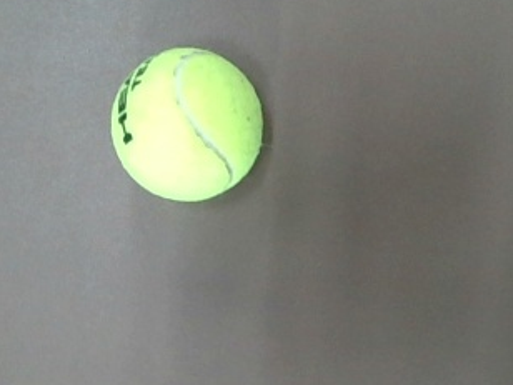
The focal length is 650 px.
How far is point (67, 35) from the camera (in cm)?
30.8
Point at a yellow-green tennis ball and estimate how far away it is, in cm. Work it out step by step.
Location: (187, 114)
Opposite edges: (187, 49), (187, 200)
Apparent size = 200 - 49 = 151 px
Physical size ≈ 6.4 cm
Depth = focal length · physical size / apparent size = 650 · 6.4 / 151 = 27.5 cm
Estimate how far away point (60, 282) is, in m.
0.322
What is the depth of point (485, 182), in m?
0.326
